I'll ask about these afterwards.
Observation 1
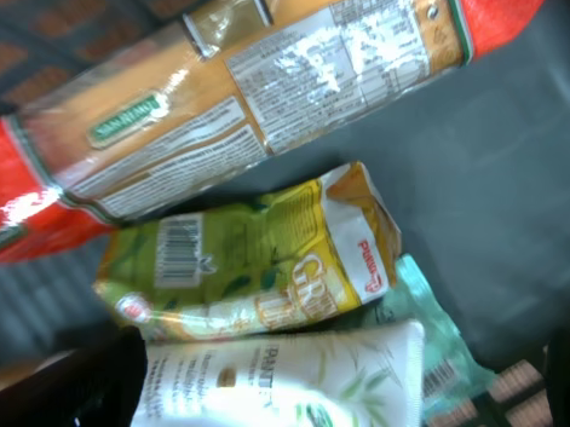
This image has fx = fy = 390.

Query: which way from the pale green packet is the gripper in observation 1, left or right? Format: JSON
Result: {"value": "left"}
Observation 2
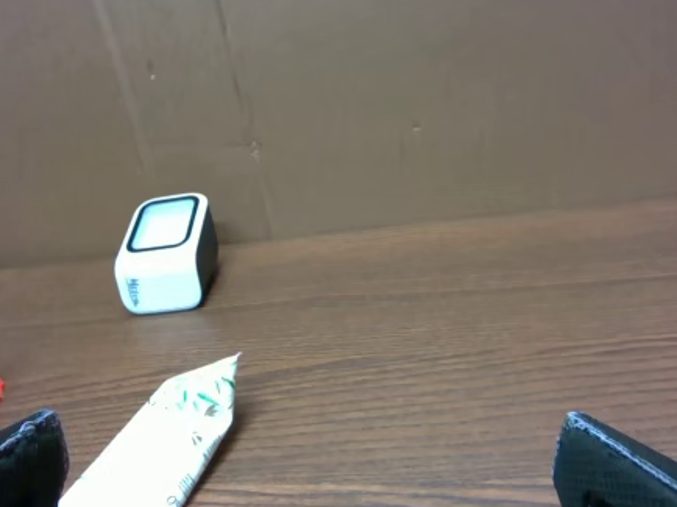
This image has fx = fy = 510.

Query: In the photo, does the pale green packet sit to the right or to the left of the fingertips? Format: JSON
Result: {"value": "left"}
